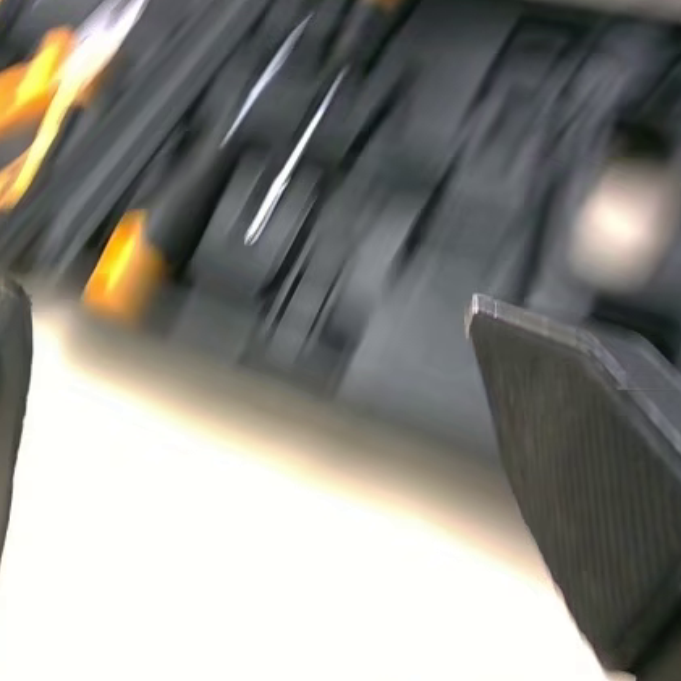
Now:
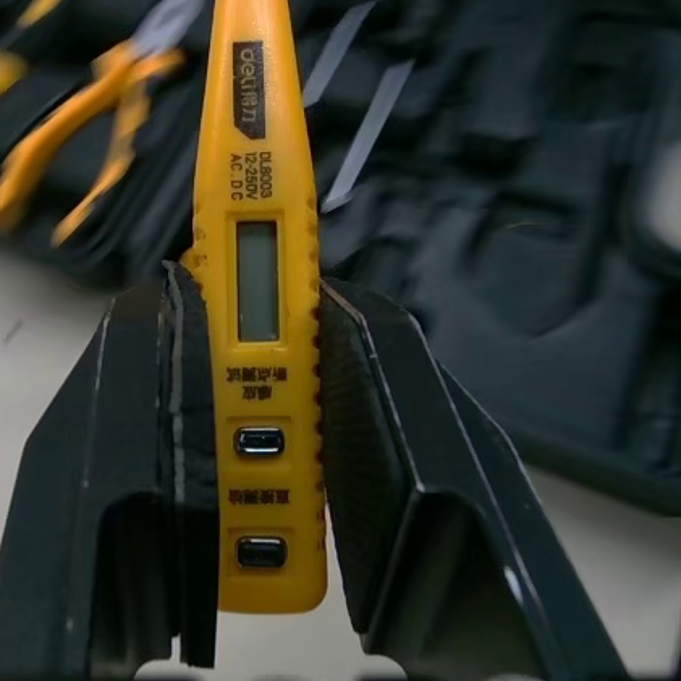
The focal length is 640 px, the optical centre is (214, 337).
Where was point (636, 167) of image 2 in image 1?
[562, 188]
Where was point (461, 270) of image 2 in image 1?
[396, 282]
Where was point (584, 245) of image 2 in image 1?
[518, 259]
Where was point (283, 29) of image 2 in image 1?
moved
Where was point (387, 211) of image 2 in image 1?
[320, 223]
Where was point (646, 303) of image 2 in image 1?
[581, 316]
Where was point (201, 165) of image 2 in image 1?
moved
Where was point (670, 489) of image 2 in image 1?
hidden
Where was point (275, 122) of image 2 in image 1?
moved
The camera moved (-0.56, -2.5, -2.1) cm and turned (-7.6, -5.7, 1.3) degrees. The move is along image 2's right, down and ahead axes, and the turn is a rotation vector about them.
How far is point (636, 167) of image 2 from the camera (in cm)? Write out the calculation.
Match in image 1: (562, 188)
Lens distortion: too large to triangulate
Depth ≈ 22.7 cm
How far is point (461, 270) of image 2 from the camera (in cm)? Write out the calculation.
Match in image 1: (396, 282)
Lens distortion: small
Corrected for the turn = (396, 282) rotated by (7.6, 5.7, -1.3) degrees = (470, 186)
Parallax in y = 186 - 270 = -84 px
Pixels from centre = 186 - 337 = -151 px
Depth = (focal length * move down - pixels from centre * move ahead) / parallax = (640 * (-2.5) - (-151) * (-2.1)) / (-84) = (-1600 - 317.1) / (-84) = -1917.1 / (-84) = 22.8 cm
